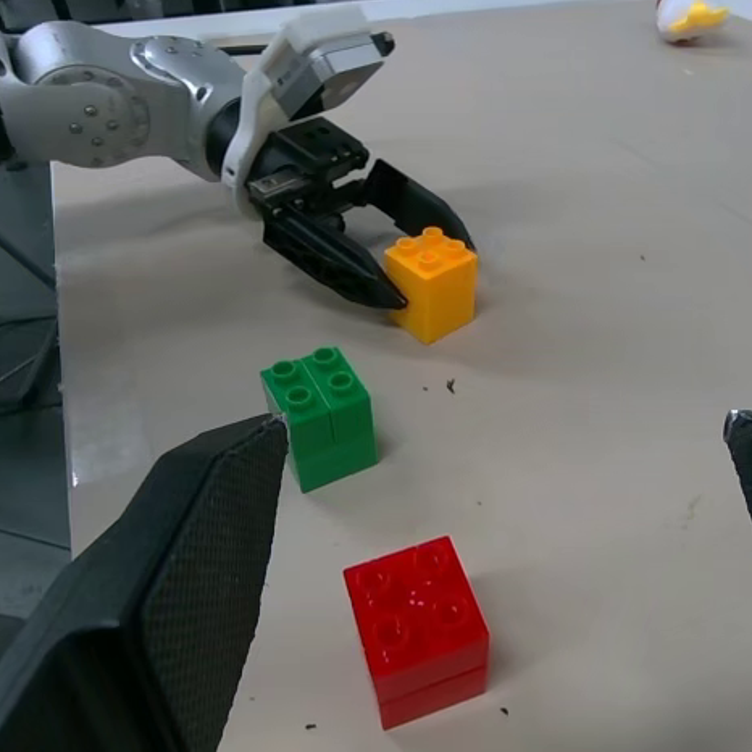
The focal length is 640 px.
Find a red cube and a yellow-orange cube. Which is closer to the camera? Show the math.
Red cube: pixel (420, 623), depth ≈ 15.6 cm
Yellow-orange cube: pixel (431, 267), depth ≈ 27.6 cm
Compare the depths: 15.6 < 27.6
Closer to the camera: red cube
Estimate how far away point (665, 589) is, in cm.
19.9
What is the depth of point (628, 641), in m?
0.187
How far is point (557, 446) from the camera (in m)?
0.246
